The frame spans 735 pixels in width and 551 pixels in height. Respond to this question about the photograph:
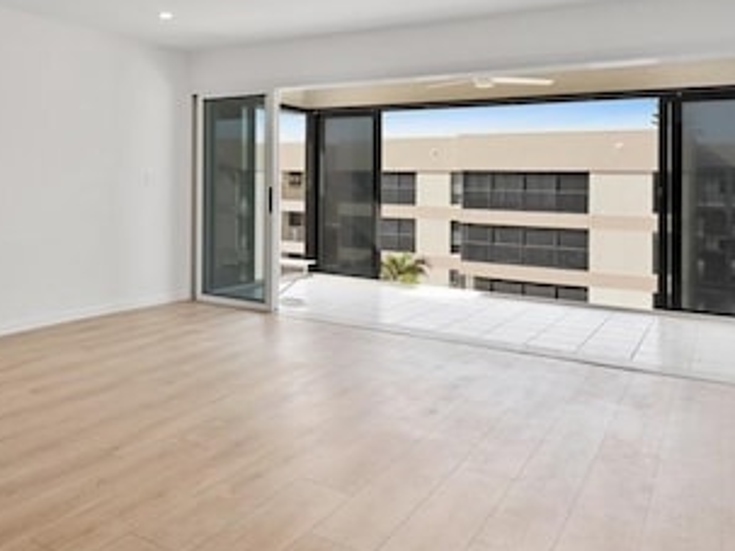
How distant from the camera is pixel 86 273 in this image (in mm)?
5636

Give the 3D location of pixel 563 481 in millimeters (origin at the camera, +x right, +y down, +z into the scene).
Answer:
(752, 820, 3172)

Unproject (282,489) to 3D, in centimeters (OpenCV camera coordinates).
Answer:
(-37, 84, 282)

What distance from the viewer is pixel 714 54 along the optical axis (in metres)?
4.83

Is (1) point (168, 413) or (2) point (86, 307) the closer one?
(1) point (168, 413)

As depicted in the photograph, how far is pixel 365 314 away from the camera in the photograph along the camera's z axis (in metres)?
6.59

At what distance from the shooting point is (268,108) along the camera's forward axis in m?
6.35

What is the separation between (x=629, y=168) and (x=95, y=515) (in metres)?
8.28

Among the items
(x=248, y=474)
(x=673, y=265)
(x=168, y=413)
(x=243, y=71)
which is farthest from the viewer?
(x=673, y=265)

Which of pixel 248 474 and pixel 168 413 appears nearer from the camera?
pixel 248 474

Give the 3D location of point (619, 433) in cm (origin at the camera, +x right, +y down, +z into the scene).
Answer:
(118, 74, 384)

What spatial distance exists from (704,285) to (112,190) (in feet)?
18.6

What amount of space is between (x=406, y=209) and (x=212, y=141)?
405 cm

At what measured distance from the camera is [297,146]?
8.90 metres

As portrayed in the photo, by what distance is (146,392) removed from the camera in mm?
3852

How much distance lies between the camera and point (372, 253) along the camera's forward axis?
29.3ft

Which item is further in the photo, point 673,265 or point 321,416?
point 673,265

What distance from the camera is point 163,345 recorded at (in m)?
4.90

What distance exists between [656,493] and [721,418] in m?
1.27

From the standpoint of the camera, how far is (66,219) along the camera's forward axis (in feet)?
17.6

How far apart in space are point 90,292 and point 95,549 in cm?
389

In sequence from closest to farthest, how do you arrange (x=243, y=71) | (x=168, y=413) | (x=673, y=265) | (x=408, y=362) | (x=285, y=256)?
(x=168, y=413), (x=408, y=362), (x=243, y=71), (x=673, y=265), (x=285, y=256)

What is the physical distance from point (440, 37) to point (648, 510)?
3.77 metres
